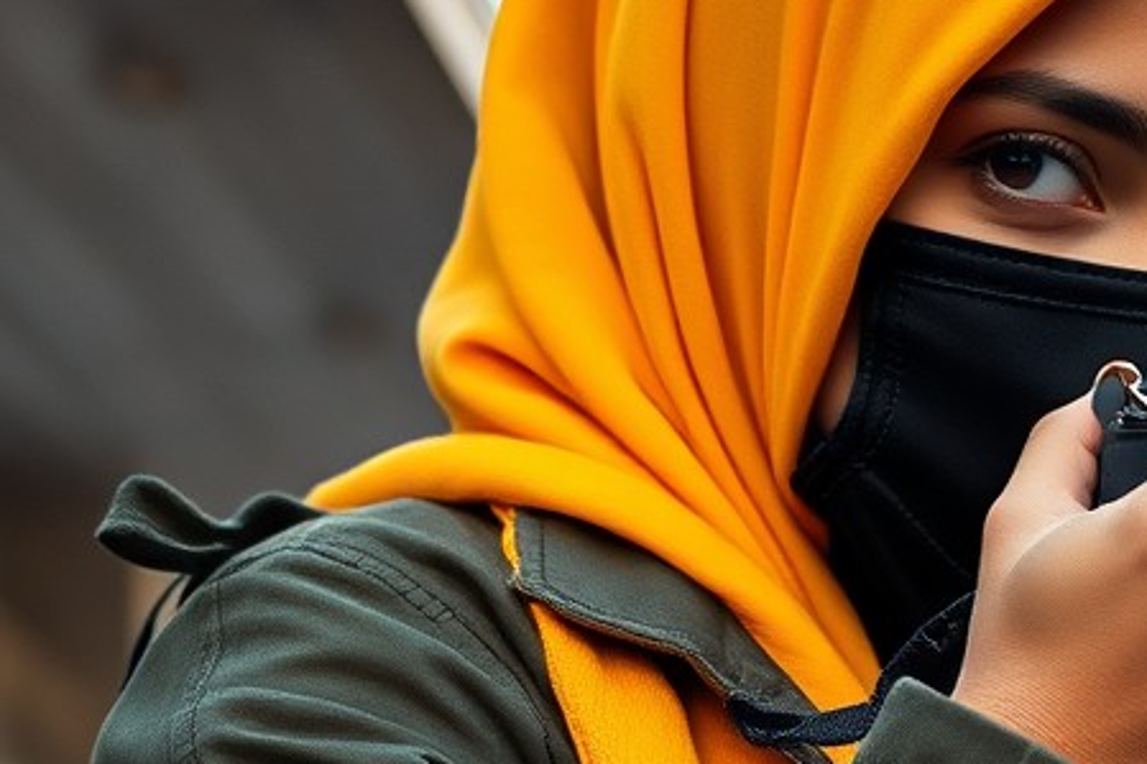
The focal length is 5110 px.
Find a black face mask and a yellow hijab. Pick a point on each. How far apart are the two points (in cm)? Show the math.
Black face mask: at (972, 397), depth ≈ 128.4 cm
Yellow hijab: at (759, 208), depth ≈ 133.0 cm
Difference in the image plane ≈ 7.6 cm
Depth difference = 133.0 − 128.4 = 4.6 cm
Distance = √(difference in the image plane² + depth difference²) = √(7.6² + 4.6²) = 8.9 cm
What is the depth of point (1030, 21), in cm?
127.9
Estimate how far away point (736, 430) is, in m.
1.318
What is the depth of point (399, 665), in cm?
118.1
